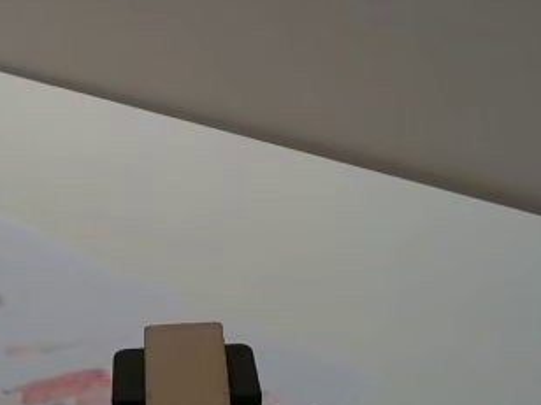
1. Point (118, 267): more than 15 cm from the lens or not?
yes
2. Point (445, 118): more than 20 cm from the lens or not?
yes
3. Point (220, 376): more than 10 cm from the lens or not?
yes
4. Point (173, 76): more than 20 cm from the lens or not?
yes
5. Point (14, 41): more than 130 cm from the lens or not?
no
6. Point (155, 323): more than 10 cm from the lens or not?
yes
